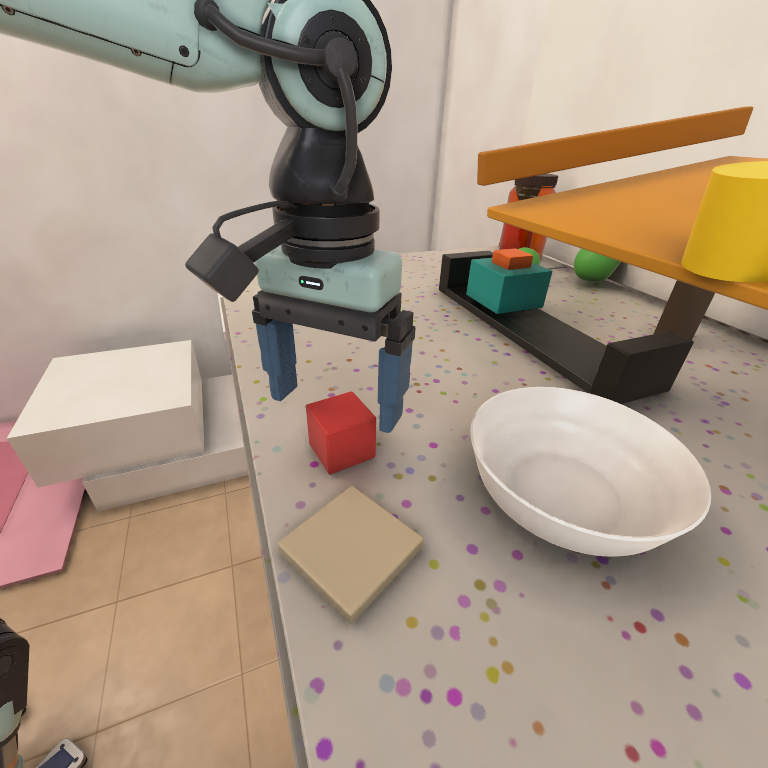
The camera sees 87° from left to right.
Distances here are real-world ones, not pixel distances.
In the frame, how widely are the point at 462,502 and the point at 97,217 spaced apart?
1.712 metres

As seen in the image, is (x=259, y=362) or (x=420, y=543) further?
(x=259, y=362)

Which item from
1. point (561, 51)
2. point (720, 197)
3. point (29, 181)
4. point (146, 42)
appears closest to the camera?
point (146, 42)

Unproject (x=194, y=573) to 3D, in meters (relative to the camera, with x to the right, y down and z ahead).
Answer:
(-0.552, 0.552, 1.164)

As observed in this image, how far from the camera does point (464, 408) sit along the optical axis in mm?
444

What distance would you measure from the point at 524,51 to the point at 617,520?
149.0 cm

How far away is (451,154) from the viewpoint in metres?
1.695

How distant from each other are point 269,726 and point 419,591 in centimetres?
90.4

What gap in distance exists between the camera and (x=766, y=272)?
8.25 inches

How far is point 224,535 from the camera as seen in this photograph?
4.180 ft

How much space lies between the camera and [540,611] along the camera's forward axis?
0.849 feet

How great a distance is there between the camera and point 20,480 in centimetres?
141.1

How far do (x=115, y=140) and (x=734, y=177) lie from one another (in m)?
1.741

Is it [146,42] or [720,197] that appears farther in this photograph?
[720,197]

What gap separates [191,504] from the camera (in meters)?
1.372

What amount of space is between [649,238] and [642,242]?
11 mm

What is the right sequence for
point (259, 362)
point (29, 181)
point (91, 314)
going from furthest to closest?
point (91, 314) → point (29, 181) → point (259, 362)

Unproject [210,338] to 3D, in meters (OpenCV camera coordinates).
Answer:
(-0.790, -0.207, 1.821)

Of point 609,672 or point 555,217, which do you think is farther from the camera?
point 555,217

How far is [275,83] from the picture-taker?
0.200 meters

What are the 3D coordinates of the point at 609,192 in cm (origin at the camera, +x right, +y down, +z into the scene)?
(22.3, -19.0, 39.6)

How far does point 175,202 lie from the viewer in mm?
1507

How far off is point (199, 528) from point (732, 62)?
1607 millimetres
